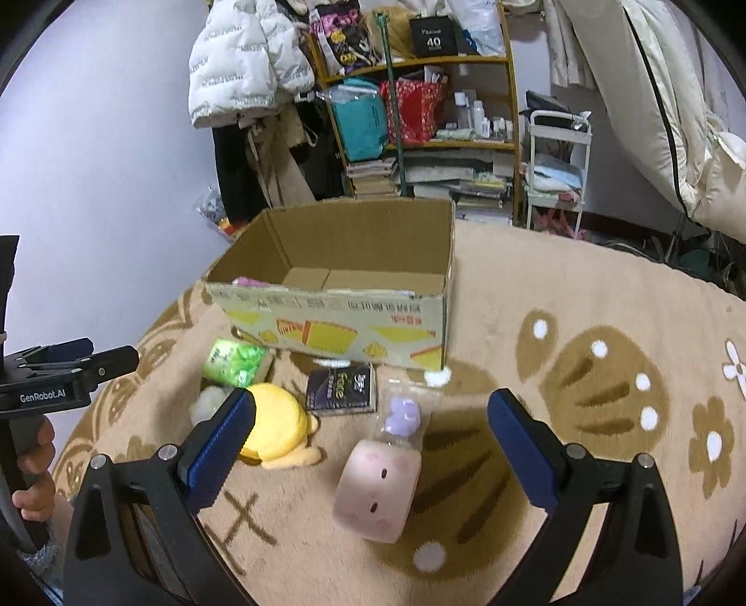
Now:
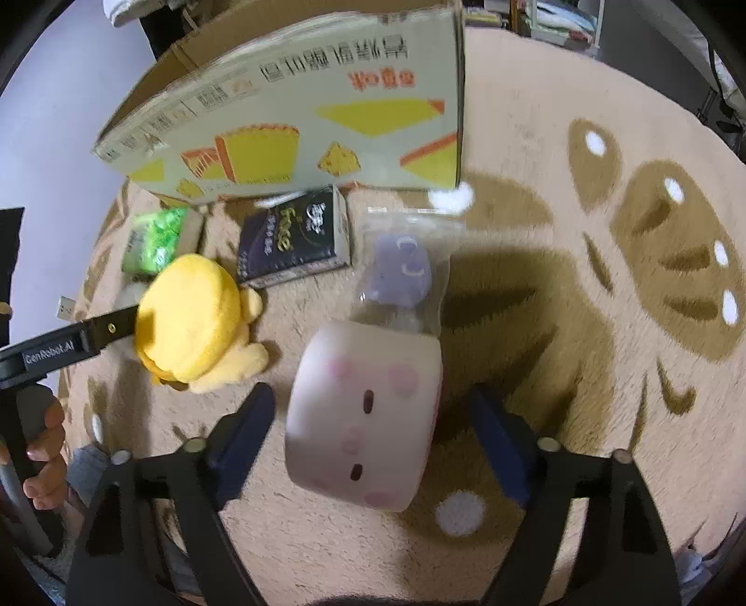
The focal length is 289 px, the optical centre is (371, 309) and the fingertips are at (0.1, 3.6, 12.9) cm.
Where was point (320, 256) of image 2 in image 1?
[360, 404]
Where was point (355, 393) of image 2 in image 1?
[378, 468]
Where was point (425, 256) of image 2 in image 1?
[417, 410]
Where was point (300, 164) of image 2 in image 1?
[352, 347]
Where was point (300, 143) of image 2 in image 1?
[356, 338]
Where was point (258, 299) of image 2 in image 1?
[316, 422]
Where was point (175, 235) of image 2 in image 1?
[255, 366]
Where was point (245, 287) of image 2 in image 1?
[309, 413]
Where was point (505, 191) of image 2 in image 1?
[470, 372]
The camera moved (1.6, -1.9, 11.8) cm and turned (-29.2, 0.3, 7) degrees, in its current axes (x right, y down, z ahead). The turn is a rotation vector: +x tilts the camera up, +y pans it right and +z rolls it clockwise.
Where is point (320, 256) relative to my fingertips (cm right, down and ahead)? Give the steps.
Match in image 1: (360, 404)
Lens distortion: small
Corrected for the turn = (360, 404) rotated by (29.2, -0.3, -7) degrees = (361, 254)
Disparity in x = 361 - 320 = 41 px
Pixels from centre = 361 - 371 = -10 px
Depth = (focal length · move right - pixels from centre · move ahead) / disparity = (289 · 1.6 - (-10) · 11.8) / 41 = (462.4 - (-118)) / 41 = 580.4 / 41 = 14.2 cm
Right of the camera ≈ -2.6 cm
Down from the camera ≈ -2.7 cm
Offset = (right, down, depth) - fingertips = (-2.6, -2.7, 14.2) - (0.1, 3.6, 12.9) = (-2.7, -6.3, 1.3) cm
If I closed now, would that point be between the fingertips? no
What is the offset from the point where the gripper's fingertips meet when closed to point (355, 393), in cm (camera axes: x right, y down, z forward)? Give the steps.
Match in image 1: (378, 468)
Lens distortion: too large to triangulate
Depth by eye ≈ 9.4 cm
Right of the camera = (x - centre x) · depth / focal length = (355 - 371) · 9.4 / 289 = -0.5 cm
Down from the camera = (y - centre y) · depth / focal length = (393 - 309) · 9.4 / 289 = 2.7 cm
Offset = (right, down, depth) - fingertips = (-0.5, 2.7, 9.4) - (0.1, 3.6, 12.9) = (-0.6, -0.9, -3.5) cm
If I closed now, would that point be between the fingertips? maybe
